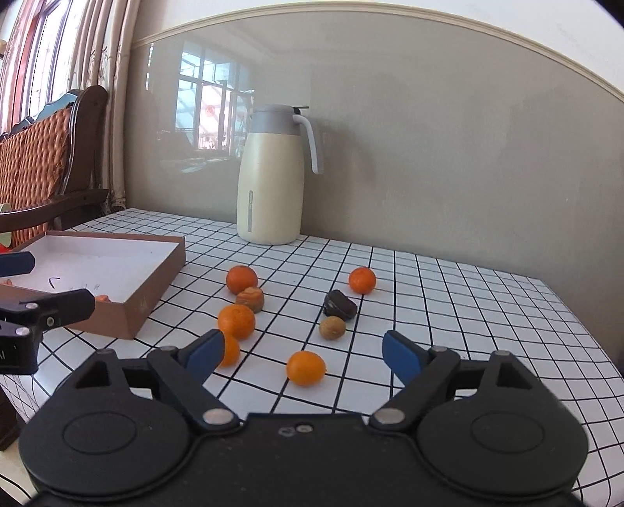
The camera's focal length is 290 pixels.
Question: Compared with the cream thermal jug at pixel x=269, y=206, does the brown round fruit at pixel x=332, y=328 need the focus ring turned more toward infinity?
[A] no
[B] yes
Answer: A

Question: In a smallest-to-largest lineup, would putting the cream thermal jug at pixel x=269, y=206 before the brown round fruit at pixel x=332, y=328 be a mistake?
[A] no
[B] yes
Answer: B

Question: To blur out the part of the shallow brown cardboard box at pixel x=124, y=319 for privacy, which half of the image can stay sharp, left or right?
[A] right
[B] left
Answer: A

Question: Would a gripper starting at the right edge of the image have more or less risk of hitting the shallow brown cardboard box at pixel x=124, y=319 than one at the left edge?
[A] less
[B] more
Answer: A

